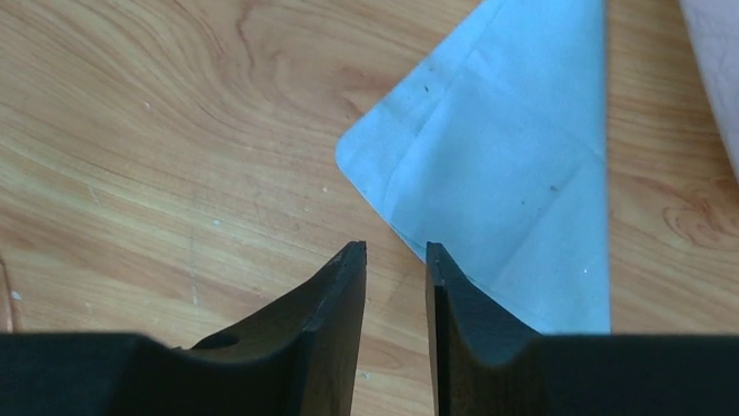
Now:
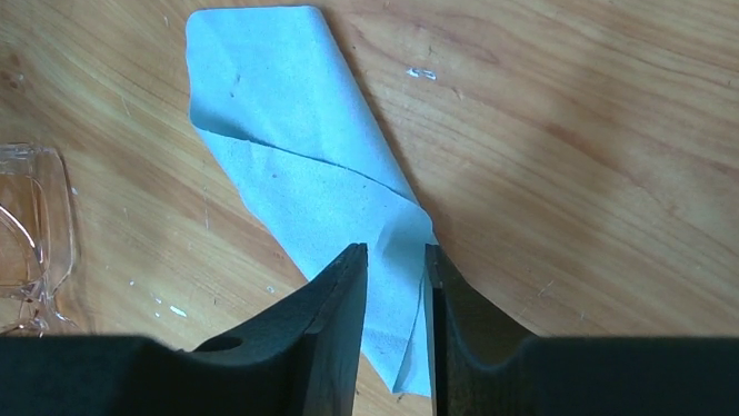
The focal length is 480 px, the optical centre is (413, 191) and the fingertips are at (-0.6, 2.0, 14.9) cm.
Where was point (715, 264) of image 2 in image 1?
[644, 249]
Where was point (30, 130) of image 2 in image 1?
out of view
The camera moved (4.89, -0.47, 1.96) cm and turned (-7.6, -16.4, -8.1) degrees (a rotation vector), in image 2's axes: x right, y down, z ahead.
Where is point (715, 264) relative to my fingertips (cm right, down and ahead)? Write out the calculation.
Same point in image 1: (644, 249)
Lens distortion: small
Without the rotation = (644, 249) rotated by (7.6, 16.4, 8.1) degrees = (832, 239)
Shift in x = 832 - 715 = 117 px
Pixels from centre = 832 - 413 = 419 px
Depth = (focal length * move right - pixels from centre * move ahead) / shift = (480 * 4.89 - 419 * 1.96) / 117 = (2347.2 - 821.24) / 117 = 1525.96 / 117 = 13.0 cm
Right of the camera = (x - centre x) * depth / focal length = (715 - 413) * 13.0 / 480 = 8.2 cm
Down from the camera = (y - centre y) * depth / focal length = (264 - 191) * 13.0 / 480 = 2.0 cm
Offset = (right, down, depth) - fingertips = (8.2, 2.0, 13.0) - (-0.6, 2.0, 14.9) = (8.8, 0.0, -1.9) cm
Between the fingers? no
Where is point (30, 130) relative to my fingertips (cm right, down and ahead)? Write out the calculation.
Same point in image 1: out of view, so can't triangulate
Depth: about 20.8 cm
Right of the camera: about -16.8 cm
Down from the camera: about -2.7 cm
Offset = (right, down, depth) - fingertips = (-16.8, -2.7, 20.8) - (-0.6, 2.0, 14.9) = (-16.2, -4.7, 5.9) cm
Between the fingers? no
